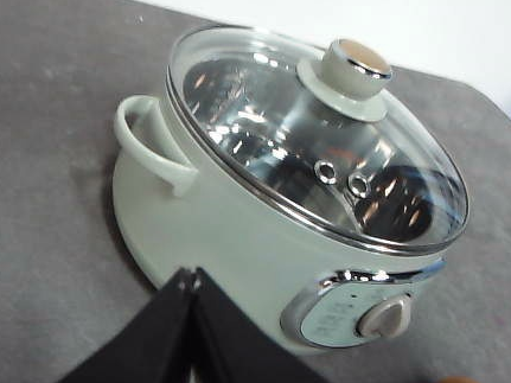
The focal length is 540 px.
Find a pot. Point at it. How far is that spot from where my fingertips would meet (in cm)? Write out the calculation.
Where the fingertips would meet: at (195, 306), depth ≈ 12.3 cm
Pot: at (325, 250), depth ≈ 30.3 cm
Ahead = object depth - fingertip depth = 30.3 - 12.3 = 18.0 cm
Right of the fingertips ≈ 7.5 cm
Down from the fingertips ≈ 1.2 cm
Distance = sqrt(ahead^2 + right^2 + down^2) = sqrt(18.0^2 + 7.5^2 + 1.2^2) = 19.5 cm
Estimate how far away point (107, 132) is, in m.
0.514
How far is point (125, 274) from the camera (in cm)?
39.9
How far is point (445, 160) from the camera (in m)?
0.423
